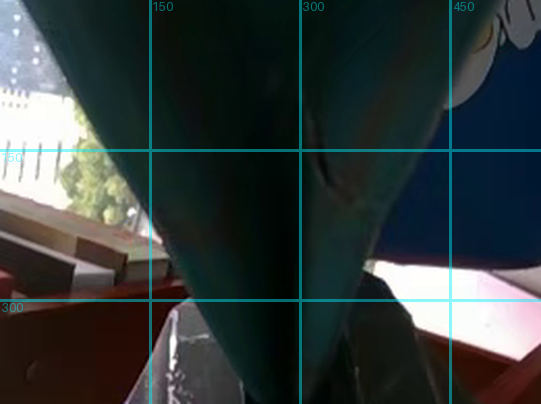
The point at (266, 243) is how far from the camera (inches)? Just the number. 2.6
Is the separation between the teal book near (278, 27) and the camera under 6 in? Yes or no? yes
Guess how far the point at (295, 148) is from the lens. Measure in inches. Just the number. 2.6
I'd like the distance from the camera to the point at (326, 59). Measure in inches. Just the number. 2.6
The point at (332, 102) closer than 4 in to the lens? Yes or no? yes
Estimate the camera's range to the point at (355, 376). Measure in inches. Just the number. 2.8
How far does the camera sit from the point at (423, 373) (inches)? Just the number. 2.9
